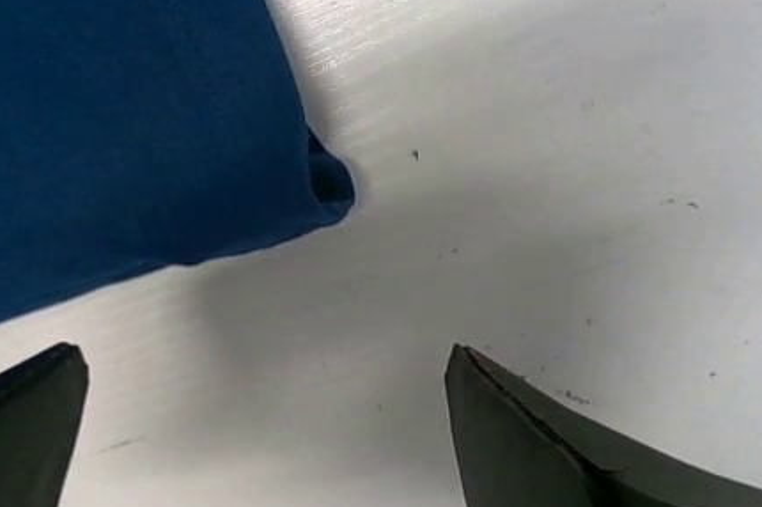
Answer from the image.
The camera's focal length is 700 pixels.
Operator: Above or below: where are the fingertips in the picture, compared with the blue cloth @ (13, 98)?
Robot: below
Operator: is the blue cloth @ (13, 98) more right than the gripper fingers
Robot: no
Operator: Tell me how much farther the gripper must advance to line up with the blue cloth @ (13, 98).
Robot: 6.1 centimeters
